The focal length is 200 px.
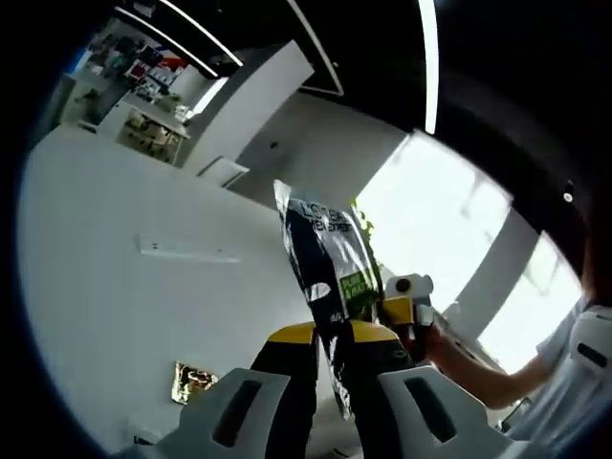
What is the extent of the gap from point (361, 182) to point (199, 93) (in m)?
4.45

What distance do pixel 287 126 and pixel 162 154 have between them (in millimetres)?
2149

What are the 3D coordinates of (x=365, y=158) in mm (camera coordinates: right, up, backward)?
(522, 1012, -2496)

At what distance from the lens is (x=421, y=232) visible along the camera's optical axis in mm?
2205

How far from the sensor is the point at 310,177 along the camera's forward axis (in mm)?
2661

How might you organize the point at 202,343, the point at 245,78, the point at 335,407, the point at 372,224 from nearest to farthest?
the point at 202,343 < the point at 335,407 < the point at 372,224 < the point at 245,78

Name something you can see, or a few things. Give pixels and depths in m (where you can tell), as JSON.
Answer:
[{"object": "bright window", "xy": [449, 229]}, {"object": "socket strip", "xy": [185, 251], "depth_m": 0.376}, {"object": "dark foil sachet", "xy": [327, 268]}]

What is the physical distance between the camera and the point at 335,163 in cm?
259.4

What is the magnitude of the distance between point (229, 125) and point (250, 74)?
2.336ft

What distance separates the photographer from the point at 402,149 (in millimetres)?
2393

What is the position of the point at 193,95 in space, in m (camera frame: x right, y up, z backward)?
(-3.100, 3.281, -3.107)

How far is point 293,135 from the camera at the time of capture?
2791 millimetres

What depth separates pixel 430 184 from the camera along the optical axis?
2.23m

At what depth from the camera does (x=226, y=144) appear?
2217mm

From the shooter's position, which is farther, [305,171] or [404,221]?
[305,171]

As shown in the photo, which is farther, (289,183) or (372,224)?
(289,183)

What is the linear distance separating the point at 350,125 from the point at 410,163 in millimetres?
1013

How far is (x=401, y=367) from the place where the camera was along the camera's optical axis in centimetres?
6.1
